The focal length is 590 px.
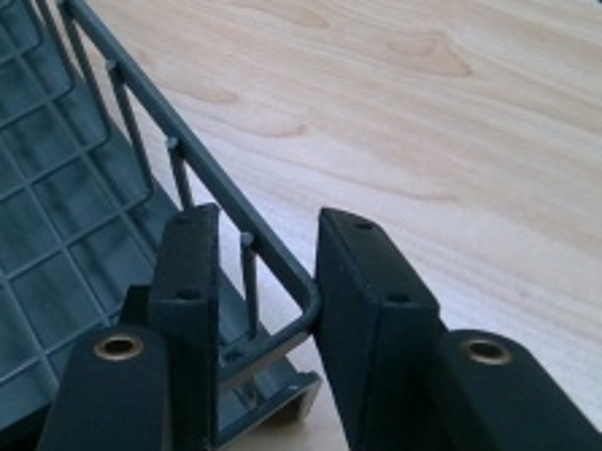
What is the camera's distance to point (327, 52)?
0.876 ft

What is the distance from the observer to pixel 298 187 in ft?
0.762

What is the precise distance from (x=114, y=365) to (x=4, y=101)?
19.5cm

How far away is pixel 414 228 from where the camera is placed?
0.226 metres

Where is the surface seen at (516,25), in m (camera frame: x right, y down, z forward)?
(0.095, -0.089, 0.278)

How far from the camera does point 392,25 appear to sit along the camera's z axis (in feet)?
0.906

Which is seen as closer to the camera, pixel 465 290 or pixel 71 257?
pixel 71 257

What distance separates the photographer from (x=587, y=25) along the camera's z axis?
27.9 cm

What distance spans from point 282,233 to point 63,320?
0.278ft

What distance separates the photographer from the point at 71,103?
21.8cm

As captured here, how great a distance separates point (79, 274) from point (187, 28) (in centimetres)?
14.1

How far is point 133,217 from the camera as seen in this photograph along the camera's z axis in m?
0.198

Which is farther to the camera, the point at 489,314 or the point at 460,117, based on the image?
the point at 460,117

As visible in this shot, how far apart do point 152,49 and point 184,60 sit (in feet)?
0.057

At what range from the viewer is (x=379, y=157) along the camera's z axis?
24.1 centimetres

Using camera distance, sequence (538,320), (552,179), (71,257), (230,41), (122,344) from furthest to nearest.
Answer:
(230,41) > (552,179) > (538,320) > (71,257) > (122,344)

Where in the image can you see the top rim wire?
(190, 157)

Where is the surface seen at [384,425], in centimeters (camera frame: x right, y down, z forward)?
(1.1, 2.7, 8.0)
